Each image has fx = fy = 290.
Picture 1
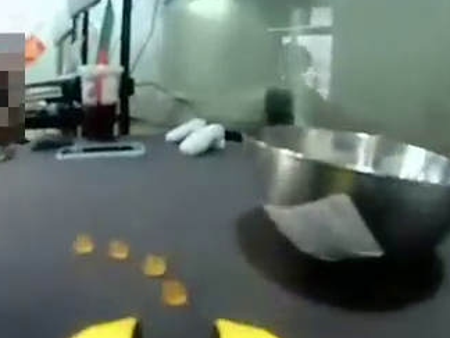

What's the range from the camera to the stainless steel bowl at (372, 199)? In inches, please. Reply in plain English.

From the viewpoint of this photo, the stainless steel bowl at (372, 199) is 5.2 inches away.

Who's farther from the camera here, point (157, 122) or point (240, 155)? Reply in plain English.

From the camera's viewpoint, the farther of point (157, 122) and point (240, 155) is point (157, 122).

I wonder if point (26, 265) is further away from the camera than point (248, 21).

no

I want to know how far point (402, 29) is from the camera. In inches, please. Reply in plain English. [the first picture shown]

The estimated depth of point (402, 29) from the camera is 18.6 inches.

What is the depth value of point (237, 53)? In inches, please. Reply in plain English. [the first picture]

Point (237, 53) sits 34.1 inches from the camera.

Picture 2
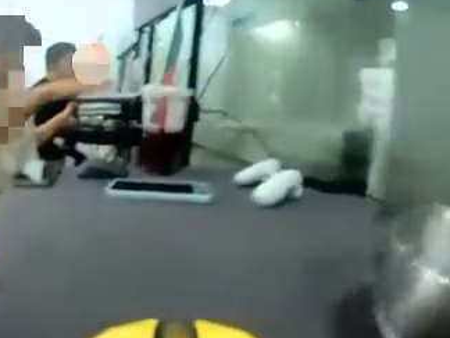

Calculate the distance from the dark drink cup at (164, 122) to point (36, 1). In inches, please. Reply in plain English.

Taking depth into account, the dark drink cup at (164, 122) and point (36, 1) are 101.1 inches apart.

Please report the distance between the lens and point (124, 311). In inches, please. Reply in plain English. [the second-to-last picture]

Point (124, 311) has a depth from the camera of 5.7 inches.

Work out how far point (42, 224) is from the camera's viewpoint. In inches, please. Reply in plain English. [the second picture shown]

The camera sees point (42, 224) at a depth of 11.0 inches.

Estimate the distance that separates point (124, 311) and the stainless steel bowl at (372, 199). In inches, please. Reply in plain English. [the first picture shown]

The Euclidean distance from point (124, 311) to the stainless steel bowl at (372, 199) measures 5.7 inches.

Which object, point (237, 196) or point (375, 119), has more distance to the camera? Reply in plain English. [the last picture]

Between point (237, 196) and point (375, 119), the one lying at greater depth is point (375, 119).

